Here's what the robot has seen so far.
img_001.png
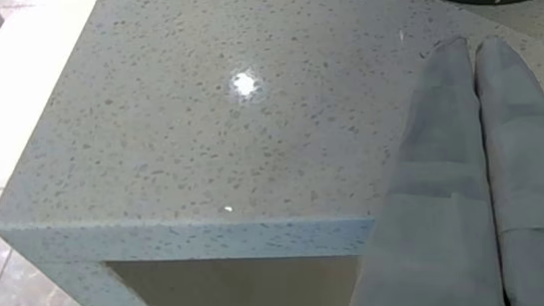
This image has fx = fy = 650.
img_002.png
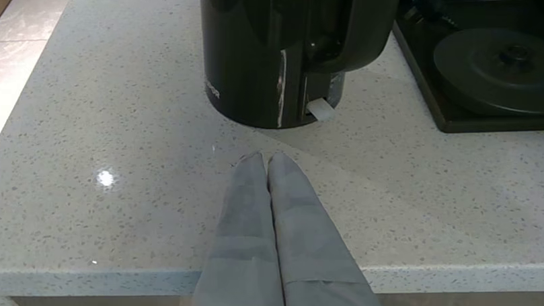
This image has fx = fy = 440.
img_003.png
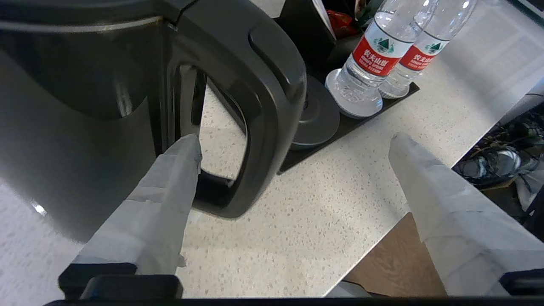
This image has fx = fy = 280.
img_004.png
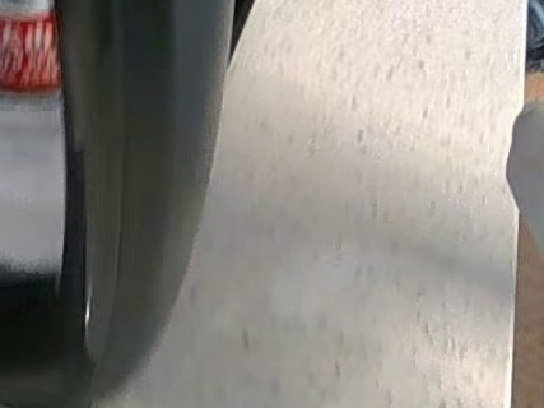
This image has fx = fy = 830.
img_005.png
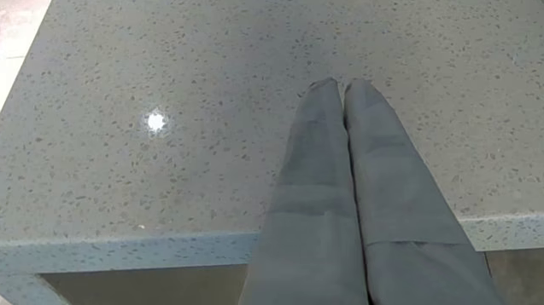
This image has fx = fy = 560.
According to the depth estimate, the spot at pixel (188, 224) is thirteen inches from the camera.
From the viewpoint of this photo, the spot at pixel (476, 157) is thirteen inches away.
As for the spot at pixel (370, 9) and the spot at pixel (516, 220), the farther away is the spot at pixel (370, 9).
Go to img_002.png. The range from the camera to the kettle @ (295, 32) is thirteen inches.
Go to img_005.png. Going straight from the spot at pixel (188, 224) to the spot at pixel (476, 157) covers seven inches.
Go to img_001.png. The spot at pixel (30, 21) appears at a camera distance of eighty-four inches.
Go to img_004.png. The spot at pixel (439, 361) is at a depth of twelve inches.
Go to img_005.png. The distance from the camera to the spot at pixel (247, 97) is fifteen inches.
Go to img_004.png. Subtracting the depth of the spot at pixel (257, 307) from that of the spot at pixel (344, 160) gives two inches.
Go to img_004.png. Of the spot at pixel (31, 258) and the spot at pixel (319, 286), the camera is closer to the spot at pixel (31, 258).
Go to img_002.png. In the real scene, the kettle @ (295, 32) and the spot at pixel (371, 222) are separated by six inches, point to point.
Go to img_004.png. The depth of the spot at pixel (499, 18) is eighteen inches.
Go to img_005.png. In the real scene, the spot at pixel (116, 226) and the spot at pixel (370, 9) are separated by ten inches, point to point.
